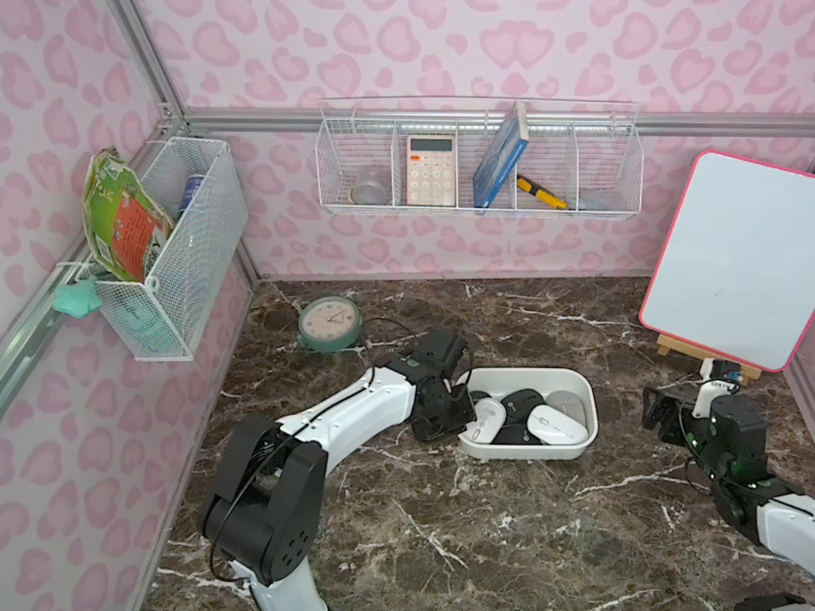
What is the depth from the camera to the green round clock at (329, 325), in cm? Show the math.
Actual size: about 13.4 cm
Edges: (297, 325), (361, 325)
Size in the image = 361 - 297 = 64 px
Focal length: about 540 px
Distance = focal length * actual size / size in the image = 540 * 13.4 / 64 = 113.1 cm
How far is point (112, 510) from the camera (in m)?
0.82
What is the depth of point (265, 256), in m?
1.23
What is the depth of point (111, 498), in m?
0.82
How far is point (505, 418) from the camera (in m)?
0.96
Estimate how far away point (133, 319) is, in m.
0.75
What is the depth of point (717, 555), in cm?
84.3
